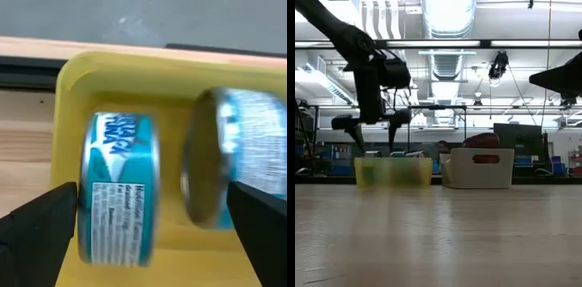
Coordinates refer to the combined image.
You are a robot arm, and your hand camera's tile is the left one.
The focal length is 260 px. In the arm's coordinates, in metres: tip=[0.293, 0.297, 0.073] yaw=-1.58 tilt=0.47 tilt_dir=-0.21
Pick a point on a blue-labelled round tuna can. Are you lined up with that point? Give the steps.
Blue-labelled round tuna can: pixel (116, 190)
Spot straight below the gripper: (154, 190)
Error right in the picture ≈ -0.016 m
Error up in the picture ≈ 0.001 m
Picture right, in the arm's axes = (cos(yaw), sin(yaw)) = (cos(-1.58), sin(-1.58)) = (-0.009, -1.000)
Picture up, in the arm's axes = (-sin(yaw), cos(yaw)) = (1.000, -0.009)
Move = error right × picture right + error up × picture up = -0.016 × (-0.009, -1.000) + 0.001 × (1.000, -0.009) = (0.001, 0.016) m
Goal = tip + move = (0.293, 0.297) + (0.001, 0.016) = (0.294, 0.313) m
Distance to move = √(0.001² + 0.016²) = 0.016 m
Lined up (within 0.02 m)? 0.016 < 0.02, so yes
